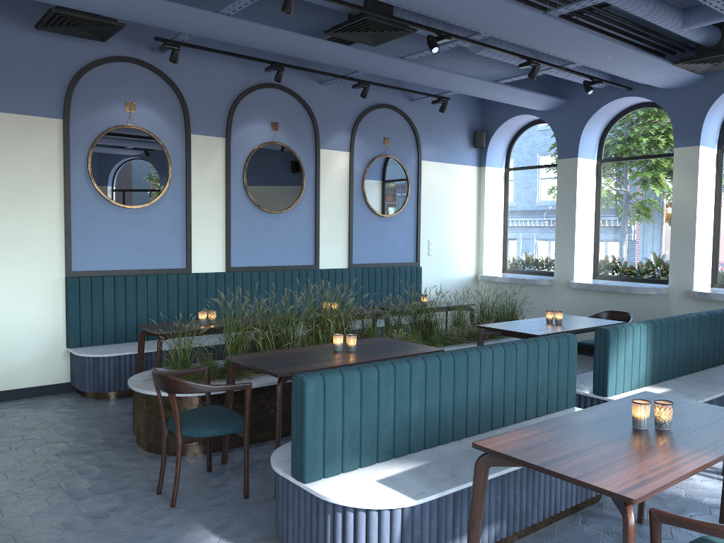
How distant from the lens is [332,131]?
807cm

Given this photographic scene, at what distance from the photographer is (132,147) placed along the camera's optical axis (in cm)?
649

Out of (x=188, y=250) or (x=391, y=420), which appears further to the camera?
(x=188, y=250)

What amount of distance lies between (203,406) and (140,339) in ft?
4.98

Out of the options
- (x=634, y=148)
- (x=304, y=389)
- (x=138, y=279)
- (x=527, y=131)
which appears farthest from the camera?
(x=527, y=131)

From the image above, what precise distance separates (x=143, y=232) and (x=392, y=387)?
434 centimetres

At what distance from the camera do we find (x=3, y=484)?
156 inches

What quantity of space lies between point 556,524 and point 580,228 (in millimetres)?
5883

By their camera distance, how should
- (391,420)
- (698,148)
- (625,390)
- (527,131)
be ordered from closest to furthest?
(391,420) < (625,390) < (698,148) < (527,131)

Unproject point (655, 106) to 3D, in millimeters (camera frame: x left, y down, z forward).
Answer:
(-3824, -2149, 8162)

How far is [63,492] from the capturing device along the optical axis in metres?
3.85

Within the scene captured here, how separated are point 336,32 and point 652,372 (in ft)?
13.2

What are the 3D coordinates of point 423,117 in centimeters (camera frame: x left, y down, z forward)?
(-88, -223, 905)

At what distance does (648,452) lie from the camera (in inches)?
98.0

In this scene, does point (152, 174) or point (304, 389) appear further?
point (152, 174)

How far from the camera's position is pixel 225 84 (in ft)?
23.3

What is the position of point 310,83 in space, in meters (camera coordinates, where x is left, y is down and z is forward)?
(0.64, -2.35, 7.82)

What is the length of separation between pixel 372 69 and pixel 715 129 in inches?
166

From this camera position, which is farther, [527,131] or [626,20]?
[527,131]

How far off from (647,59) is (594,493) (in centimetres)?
473

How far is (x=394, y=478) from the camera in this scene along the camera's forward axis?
2.98 metres

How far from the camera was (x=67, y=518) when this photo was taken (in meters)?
3.50

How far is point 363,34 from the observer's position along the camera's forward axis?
19.0 feet
